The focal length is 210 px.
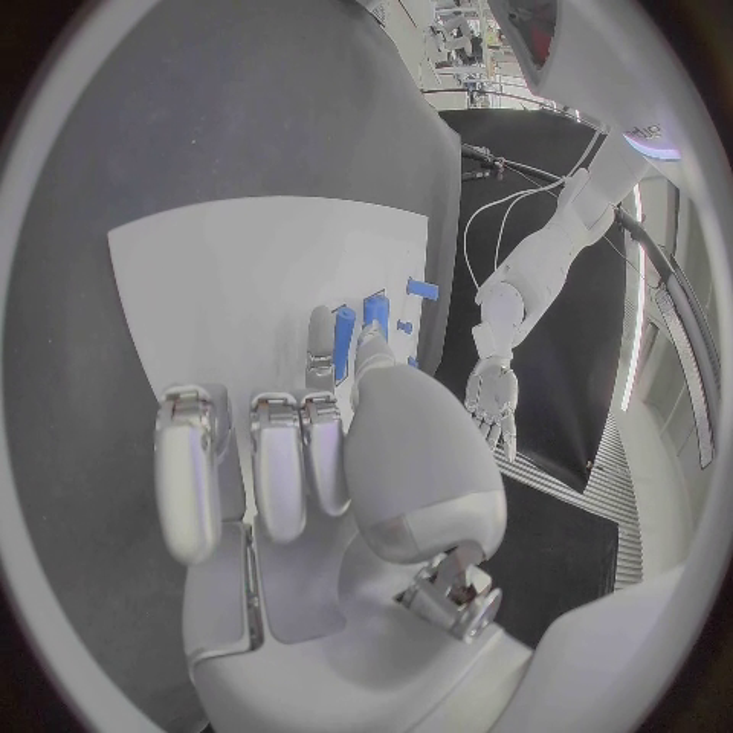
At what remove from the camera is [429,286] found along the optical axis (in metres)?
0.254

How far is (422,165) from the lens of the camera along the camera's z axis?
0.860ft

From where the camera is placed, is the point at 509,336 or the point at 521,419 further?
the point at 521,419

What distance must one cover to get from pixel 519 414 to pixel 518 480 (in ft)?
0.911

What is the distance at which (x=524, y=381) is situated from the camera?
830mm

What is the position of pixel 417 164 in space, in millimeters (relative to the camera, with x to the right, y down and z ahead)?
(87, -244, 249)

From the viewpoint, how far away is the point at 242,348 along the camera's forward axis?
10.6 cm

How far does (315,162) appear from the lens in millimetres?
116

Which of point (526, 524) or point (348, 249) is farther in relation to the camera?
point (526, 524)

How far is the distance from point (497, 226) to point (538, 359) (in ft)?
1.718

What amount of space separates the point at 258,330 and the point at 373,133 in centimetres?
18.7

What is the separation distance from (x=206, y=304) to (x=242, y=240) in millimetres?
33

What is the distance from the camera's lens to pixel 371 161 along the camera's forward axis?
164 mm

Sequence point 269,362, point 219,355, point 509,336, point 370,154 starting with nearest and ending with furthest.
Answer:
1. point 219,355
2. point 269,362
3. point 370,154
4. point 509,336

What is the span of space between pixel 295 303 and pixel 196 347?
6.7 centimetres

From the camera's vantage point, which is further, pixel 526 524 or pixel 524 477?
pixel 524 477

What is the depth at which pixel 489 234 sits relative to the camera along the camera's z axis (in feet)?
2.237

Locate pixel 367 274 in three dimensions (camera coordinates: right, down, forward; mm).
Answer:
(7, -72, 195)

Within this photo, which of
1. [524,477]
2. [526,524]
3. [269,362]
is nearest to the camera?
[269,362]

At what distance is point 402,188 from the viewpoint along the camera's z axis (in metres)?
0.225

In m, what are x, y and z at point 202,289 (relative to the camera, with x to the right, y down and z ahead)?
(-0.076, -0.030, 0.080)

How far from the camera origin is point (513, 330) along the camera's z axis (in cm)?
29.7

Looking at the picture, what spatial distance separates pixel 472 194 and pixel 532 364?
0.672m
